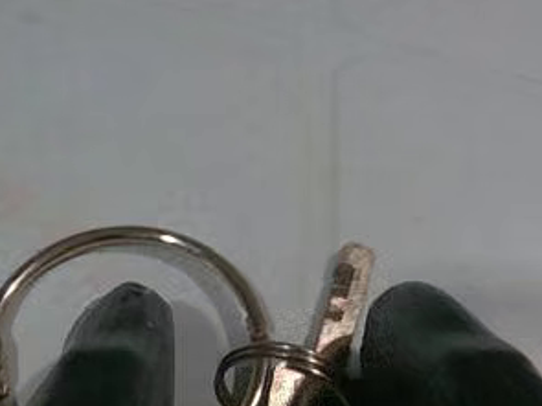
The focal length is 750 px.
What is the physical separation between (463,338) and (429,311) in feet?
0.047

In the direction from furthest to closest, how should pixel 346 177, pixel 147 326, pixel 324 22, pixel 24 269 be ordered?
pixel 324 22 > pixel 346 177 > pixel 24 269 > pixel 147 326

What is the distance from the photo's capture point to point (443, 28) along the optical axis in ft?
0.559

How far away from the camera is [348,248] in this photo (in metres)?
0.126

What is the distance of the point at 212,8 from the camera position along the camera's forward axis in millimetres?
163

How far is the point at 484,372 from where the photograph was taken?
74 mm

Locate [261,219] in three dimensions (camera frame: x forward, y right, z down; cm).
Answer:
(12.7, -0.2, 0.3)

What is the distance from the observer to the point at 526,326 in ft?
0.396

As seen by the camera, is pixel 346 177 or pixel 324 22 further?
pixel 324 22

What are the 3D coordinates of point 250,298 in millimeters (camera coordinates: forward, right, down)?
(117, -3, 15)

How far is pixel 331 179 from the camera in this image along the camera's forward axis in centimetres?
13.6

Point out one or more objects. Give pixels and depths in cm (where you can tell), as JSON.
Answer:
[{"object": "small key", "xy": [340, 320], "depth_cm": 11.6}, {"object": "large ring", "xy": [122, 236]}]

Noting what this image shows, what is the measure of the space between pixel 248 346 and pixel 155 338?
1.03 inches

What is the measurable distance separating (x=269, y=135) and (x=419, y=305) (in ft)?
0.170

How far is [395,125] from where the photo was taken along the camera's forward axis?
0.148 m

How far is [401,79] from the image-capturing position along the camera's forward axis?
6.18 inches

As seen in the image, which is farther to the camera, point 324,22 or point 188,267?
point 324,22

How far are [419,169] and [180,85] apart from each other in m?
0.048
